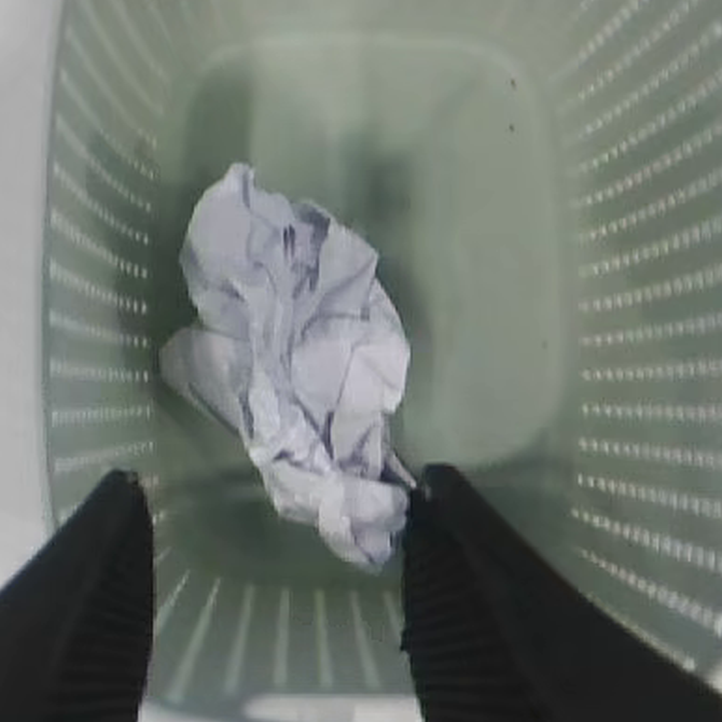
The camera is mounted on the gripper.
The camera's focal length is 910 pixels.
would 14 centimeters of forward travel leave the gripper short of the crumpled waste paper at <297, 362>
No
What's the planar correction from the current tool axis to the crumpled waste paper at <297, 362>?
0.8 centimeters to the right / 3.8 centimeters down
